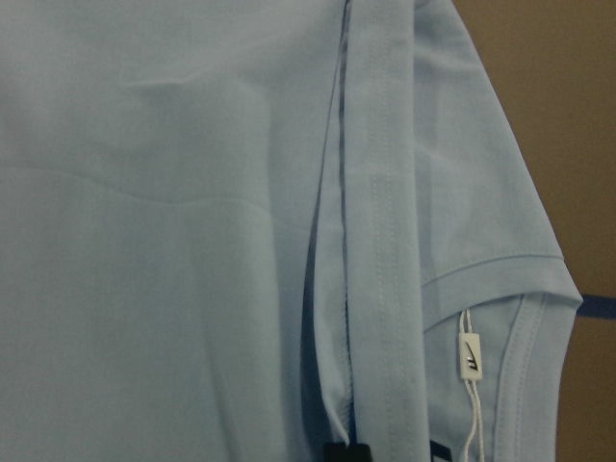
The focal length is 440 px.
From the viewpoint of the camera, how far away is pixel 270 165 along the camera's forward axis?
20.8cm

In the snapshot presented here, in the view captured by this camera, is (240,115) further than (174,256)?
Yes

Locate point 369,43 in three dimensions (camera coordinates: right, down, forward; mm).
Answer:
(31, -97, 232)

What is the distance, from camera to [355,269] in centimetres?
18.6

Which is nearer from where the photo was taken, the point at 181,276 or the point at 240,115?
the point at 181,276

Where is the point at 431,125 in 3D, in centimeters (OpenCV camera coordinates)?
(6.1, -5.2, 22.1)

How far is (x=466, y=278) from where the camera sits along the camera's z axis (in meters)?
0.193

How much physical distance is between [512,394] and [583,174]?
11.5 centimetres

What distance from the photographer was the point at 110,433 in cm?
16.3

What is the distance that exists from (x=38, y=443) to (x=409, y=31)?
247 mm

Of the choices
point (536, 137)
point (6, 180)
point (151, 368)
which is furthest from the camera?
point (536, 137)

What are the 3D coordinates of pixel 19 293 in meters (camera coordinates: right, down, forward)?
(-0.116, 0.026, 0.178)

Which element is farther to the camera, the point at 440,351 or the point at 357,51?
the point at 357,51

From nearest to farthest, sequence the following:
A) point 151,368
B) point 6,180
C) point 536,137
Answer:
1. point 151,368
2. point 6,180
3. point 536,137

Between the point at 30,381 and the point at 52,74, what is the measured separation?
14.3 centimetres

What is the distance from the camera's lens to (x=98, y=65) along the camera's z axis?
220 mm

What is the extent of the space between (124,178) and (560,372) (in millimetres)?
205

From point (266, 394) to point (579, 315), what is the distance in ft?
0.457

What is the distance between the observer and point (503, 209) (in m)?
0.207

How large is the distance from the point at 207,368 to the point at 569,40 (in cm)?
25.6

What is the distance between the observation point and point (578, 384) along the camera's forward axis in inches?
7.25

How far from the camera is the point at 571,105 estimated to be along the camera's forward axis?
23.3 centimetres

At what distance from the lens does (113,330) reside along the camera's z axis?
0.578 feet
